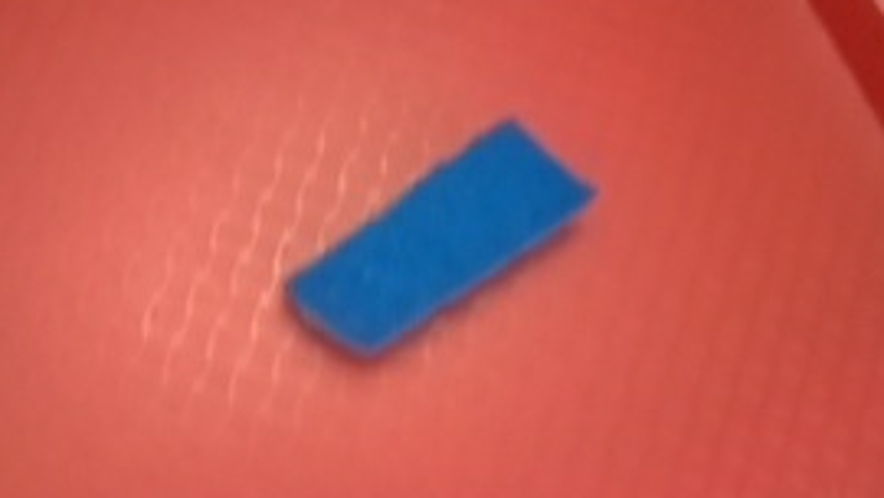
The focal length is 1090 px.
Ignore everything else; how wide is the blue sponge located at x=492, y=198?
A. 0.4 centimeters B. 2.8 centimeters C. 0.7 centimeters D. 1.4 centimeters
B. 2.8 centimeters
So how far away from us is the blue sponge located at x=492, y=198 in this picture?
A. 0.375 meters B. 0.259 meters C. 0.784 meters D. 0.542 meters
B. 0.259 meters
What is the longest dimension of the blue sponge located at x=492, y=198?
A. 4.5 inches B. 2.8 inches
B. 2.8 inches
